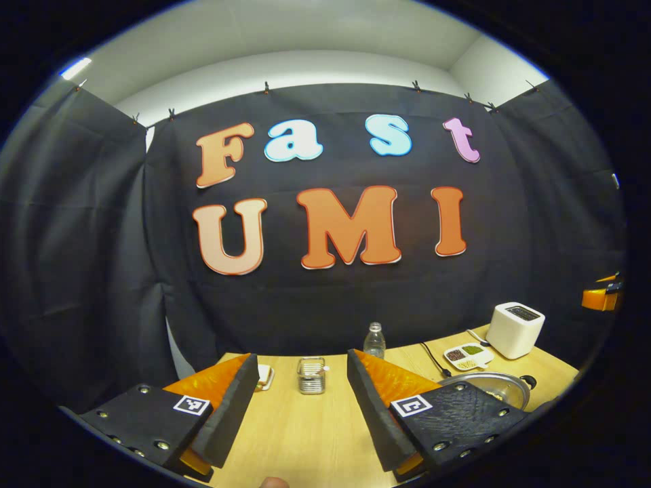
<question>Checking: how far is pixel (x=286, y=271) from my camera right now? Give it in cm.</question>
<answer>I'd say 75.6 cm.</answer>
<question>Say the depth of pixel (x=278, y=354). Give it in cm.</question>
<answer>It's roughly 78.8 cm from the lens.</answer>
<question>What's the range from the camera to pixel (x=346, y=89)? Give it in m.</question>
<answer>Around 0.782 m.</answer>
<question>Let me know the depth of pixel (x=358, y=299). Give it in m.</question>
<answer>I'd estimate 0.765 m.</answer>
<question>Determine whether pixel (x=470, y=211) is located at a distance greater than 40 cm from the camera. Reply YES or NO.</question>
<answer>YES</answer>
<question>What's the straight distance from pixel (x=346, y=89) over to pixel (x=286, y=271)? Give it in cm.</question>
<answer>Approximately 98.8 cm.</answer>
